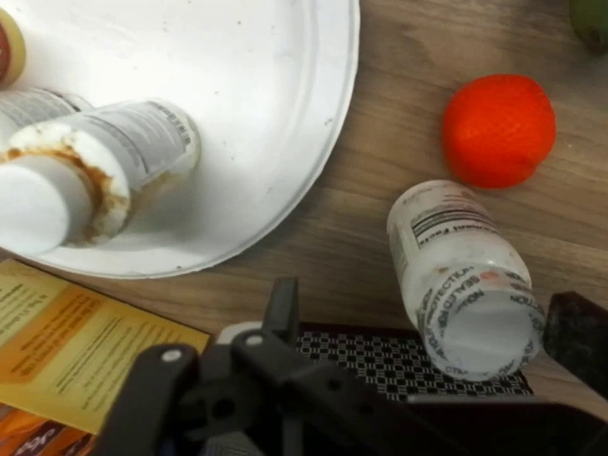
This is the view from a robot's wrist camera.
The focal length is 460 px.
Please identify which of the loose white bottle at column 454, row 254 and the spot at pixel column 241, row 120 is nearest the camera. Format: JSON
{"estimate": "loose white bottle at column 454, row 254"}
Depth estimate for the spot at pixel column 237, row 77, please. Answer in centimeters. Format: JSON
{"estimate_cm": 20.6}
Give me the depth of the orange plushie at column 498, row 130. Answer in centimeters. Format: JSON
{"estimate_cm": 16.4}
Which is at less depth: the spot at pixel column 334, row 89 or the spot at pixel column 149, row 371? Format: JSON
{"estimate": "spot at pixel column 149, row 371"}
